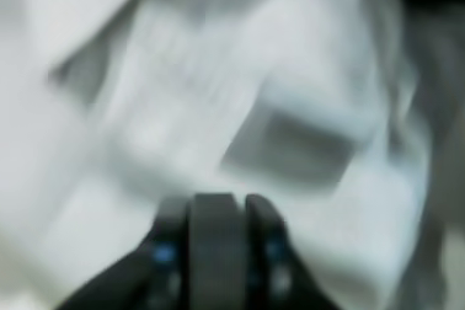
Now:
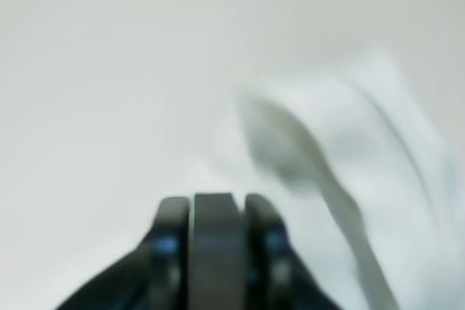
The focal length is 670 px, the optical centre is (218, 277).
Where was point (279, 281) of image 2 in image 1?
on the gripper
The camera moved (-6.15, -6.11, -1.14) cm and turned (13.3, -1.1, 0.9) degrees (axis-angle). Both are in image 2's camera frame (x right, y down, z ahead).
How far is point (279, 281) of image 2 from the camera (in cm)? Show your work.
Same point in image 1: it moves with the camera, so can't triangulate
Depth ≈ 9.5 cm
